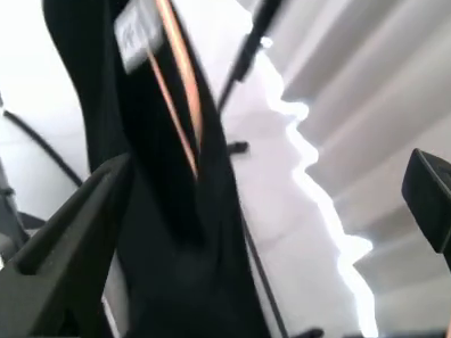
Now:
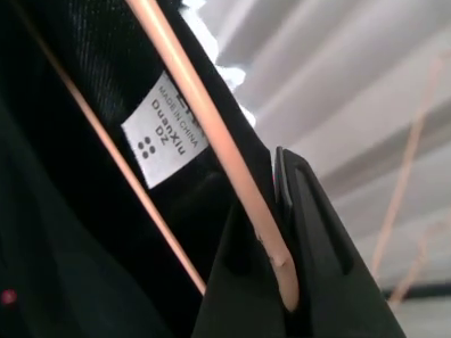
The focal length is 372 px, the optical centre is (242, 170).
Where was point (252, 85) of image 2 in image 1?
[316, 118]
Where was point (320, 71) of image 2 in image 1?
[392, 104]
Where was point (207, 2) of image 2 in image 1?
[275, 42]
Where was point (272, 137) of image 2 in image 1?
[341, 170]
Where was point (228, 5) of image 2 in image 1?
[297, 44]
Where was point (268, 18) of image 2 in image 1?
[337, 55]
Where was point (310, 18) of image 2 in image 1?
[380, 53]
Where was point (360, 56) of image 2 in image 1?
[435, 88]
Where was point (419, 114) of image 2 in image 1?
out of view
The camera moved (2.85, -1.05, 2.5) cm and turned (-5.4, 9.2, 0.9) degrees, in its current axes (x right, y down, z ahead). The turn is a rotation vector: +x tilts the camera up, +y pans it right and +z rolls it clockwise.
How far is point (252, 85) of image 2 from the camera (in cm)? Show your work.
In image 1: (316, 118)
Lens distortion: small
Corrected for the turn = (316, 118) rotated by (5.4, -9.2, -0.9) degrees = (255, 82)
Disparity in x = 255 − 252 = 3 px, too small to triangulate
Depth by eye ≈ 143.2 cm
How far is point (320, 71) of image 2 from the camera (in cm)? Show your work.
In image 1: (392, 104)
Lens distortion: small
Corrected for the turn = (392, 104) rotated by (5.4, -9.2, -0.9) degrees = (327, 69)
Disparity in x = 327 − 320 = 7 px, too small to triangulate
Depth by eye ≈ 114.4 cm
